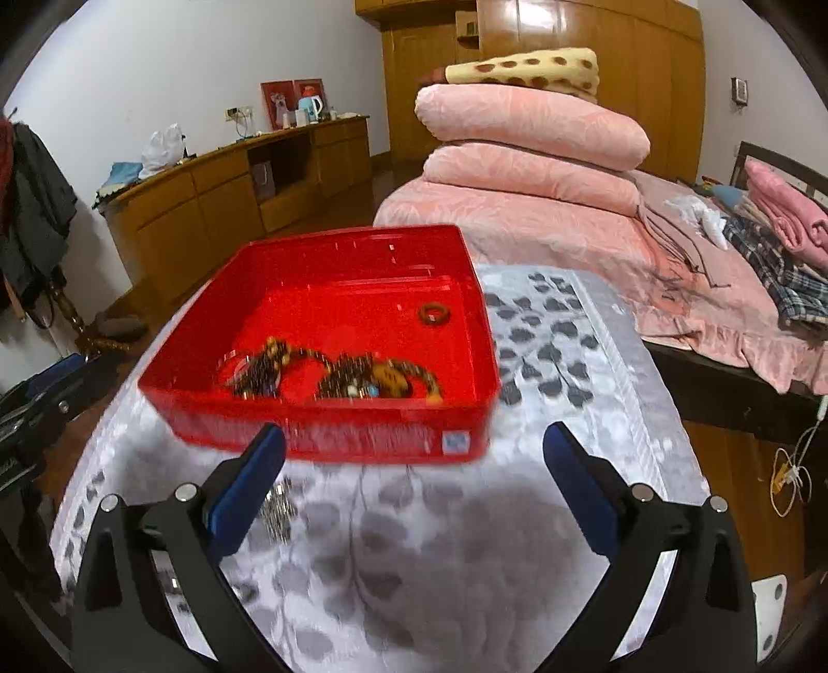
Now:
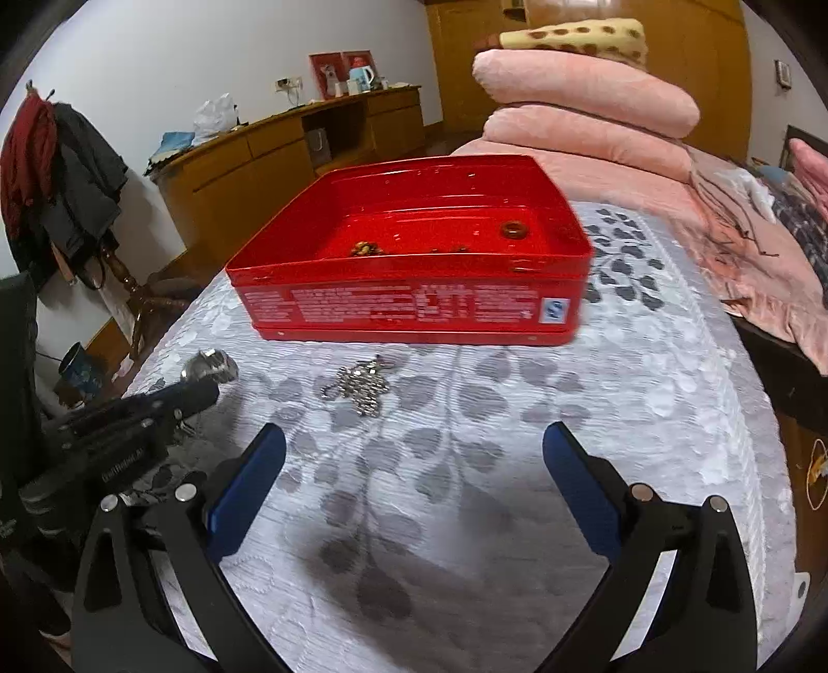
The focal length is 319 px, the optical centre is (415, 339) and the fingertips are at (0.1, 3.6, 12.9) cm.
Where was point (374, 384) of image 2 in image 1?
[283, 509]
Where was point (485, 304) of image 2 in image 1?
[384, 439]
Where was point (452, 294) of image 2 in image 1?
[351, 433]
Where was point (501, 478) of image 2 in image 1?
[400, 606]
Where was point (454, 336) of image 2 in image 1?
[358, 459]
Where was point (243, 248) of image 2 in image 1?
[155, 356]
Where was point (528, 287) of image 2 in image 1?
[426, 425]
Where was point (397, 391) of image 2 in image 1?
[304, 516]
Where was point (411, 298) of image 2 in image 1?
[312, 433]
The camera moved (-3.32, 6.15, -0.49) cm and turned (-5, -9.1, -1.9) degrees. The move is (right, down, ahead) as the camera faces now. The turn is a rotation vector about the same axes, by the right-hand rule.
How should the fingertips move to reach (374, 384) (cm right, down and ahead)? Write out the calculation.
Same point in image 1: (283, 509)
Lens distortion: too large to triangulate
Depth by eye ≈ 19.0 cm
Right of the camera = (x - centre x) * depth / focal length = (374 - 415) * 19.0 / 319 = -2.4 cm
Down from the camera = (y - centre y) * depth / focal length = (384 - 339) * 19.0 / 319 = 2.7 cm
From the fingertips = (right, down, depth) - fingertips = (-2.4, 2.7, 19.0) - (0.1, 3.6, 12.9) = (-2.5, -0.9, 6.1) cm
Is that point where the fingertips would close? no
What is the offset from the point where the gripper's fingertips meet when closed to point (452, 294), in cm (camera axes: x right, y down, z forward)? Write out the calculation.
Same point in image 1: (351, 433)
Lens distortion: small
With the camera's turn undone = (351, 433) rotated by (5, 9.1, 1.9) degrees = (401, 401)
Disparity in y = 401 - 294 = 107 px
Pixels from centre = 401 - 339 = 62 px
Depth = (focal length * move down - pixels from centre * move ahead) / disparity = (319 * 6.15 - 62 * (-0.49)) / 107 = (1961.85 - (-30.38)) / 107 = 1992.23 / 107 = 18.6 cm
Right of the camera = (x - centre x) * depth / focal length = (452 - 415) * 18.6 / 319 = 2.2 cm
Down from the camera = (y - centre y) * depth / focal length = (294 - 339) * 18.6 / 319 = -2.6 cm
From the fingertips = (right, down, depth) - fingertips = (2.2, -2.6, 18.6) - (0.1, 3.6, 12.9) = (2.1, -6.2, 5.7) cm
Is that point where the fingertips would close? no
